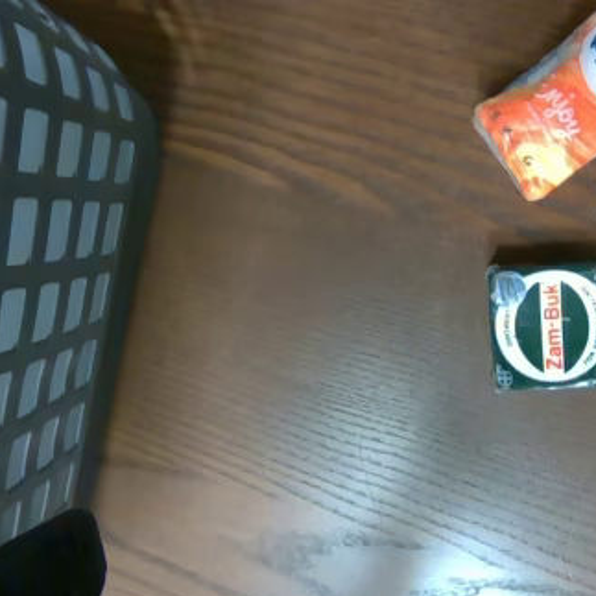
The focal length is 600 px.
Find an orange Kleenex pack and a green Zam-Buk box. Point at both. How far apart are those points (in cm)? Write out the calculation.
Orange Kleenex pack: pixel (587, 95), depth ≈ 26.8 cm
Green Zam-Buk box: pixel (554, 303), depth ≈ 29.3 cm
Gap across the image ≈ 9.3 cm
Depth gap = 29.3 - 26.8 = 2.5 cm
Total distance = √(gap across the image² + depth gap²) = √(9.3² + 2.5²) = 9.6 cm
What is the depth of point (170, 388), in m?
0.363
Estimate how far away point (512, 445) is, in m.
0.333
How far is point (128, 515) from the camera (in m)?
0.381
